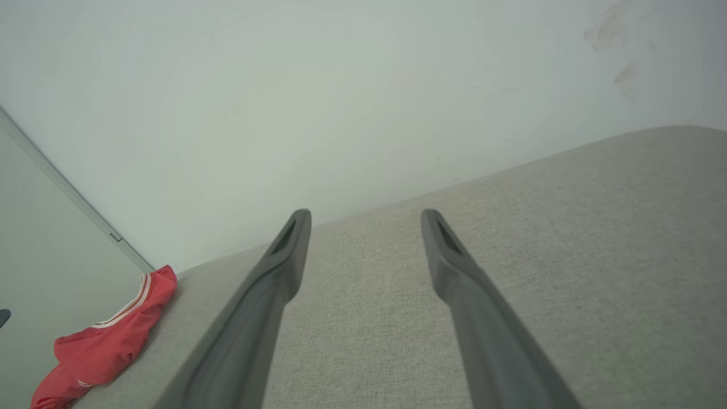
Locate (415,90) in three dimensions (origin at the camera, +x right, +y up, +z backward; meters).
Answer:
(0.108, 0.222, -0.558)

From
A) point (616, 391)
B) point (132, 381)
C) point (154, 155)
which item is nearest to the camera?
point (616, 391)

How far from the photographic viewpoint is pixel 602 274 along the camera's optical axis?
0.217 m

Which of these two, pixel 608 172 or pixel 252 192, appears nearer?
pixel 608 172

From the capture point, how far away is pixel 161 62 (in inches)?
23.82

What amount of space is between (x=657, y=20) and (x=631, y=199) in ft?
1.413

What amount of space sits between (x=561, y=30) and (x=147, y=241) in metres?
1.209

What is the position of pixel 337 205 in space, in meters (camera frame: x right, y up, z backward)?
(-0.062, -0.013, -0.713)

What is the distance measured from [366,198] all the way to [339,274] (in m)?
0.353

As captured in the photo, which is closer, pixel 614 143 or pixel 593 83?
pixel 614 143

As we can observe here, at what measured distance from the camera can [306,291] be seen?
35.0cm

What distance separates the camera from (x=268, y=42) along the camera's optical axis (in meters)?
0.555

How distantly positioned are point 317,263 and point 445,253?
0.334 meters

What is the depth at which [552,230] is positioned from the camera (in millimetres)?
274

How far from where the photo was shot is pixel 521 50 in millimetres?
500

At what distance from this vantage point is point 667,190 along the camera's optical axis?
0.850 feet

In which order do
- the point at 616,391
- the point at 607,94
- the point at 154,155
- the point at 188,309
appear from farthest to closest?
the point at 154,155 > the point at 607,94 > the point at 188,309 > the point at 616,391

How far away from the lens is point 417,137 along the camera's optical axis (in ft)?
1.973

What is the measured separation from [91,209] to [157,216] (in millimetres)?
236

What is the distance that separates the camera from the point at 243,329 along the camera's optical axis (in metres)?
0.064

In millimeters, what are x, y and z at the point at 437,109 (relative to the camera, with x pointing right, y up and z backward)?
(156, 187, -569)

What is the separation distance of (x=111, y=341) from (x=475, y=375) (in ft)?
1.730
